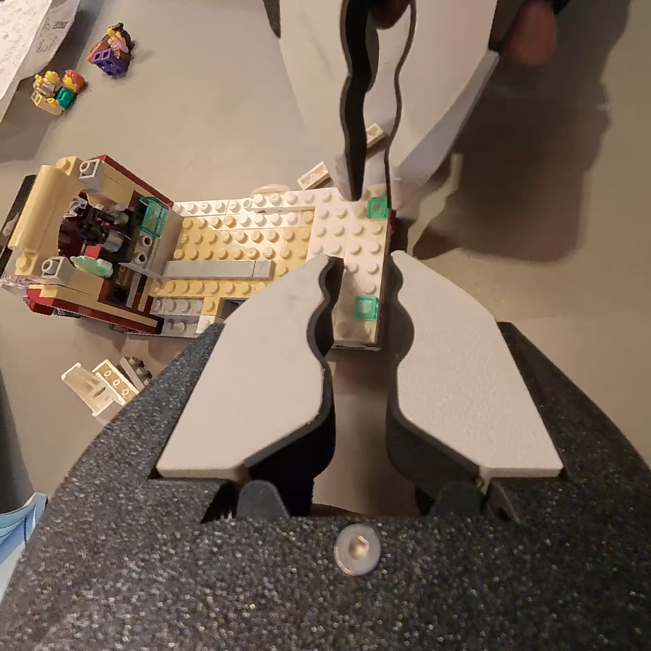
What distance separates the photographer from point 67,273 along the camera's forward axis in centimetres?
15.0

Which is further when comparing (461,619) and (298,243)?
(298,243)

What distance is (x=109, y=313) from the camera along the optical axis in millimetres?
169

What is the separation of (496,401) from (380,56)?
201 mm

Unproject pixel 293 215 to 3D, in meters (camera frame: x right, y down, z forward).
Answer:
(-0.013, -0.048, 0.164)

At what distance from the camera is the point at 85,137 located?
0.277m

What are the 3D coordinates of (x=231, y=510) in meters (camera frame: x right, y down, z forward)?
(-0.015, 0.030, 0.069)

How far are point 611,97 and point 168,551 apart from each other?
8.05 inches

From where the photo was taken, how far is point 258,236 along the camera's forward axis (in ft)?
0.551

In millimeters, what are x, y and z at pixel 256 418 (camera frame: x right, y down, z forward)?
(-12, 17, 75)

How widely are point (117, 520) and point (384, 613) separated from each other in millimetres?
40

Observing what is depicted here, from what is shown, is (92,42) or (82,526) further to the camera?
(92,42)

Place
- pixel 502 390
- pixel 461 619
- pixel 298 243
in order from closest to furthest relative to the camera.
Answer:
pixel 461 619, pixel 502 390, pixel 298 243

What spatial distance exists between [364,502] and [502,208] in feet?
0.415

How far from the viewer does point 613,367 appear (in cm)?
12.3

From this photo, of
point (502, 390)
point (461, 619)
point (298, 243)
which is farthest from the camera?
point (298, 243)

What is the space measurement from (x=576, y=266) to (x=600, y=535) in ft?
0.357

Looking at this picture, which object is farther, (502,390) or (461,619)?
(502,390)

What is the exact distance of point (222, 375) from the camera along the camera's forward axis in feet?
0.276

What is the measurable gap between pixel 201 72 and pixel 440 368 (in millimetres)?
266

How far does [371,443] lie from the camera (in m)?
0.150

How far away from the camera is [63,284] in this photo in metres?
0.151

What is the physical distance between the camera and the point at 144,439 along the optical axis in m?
0.073
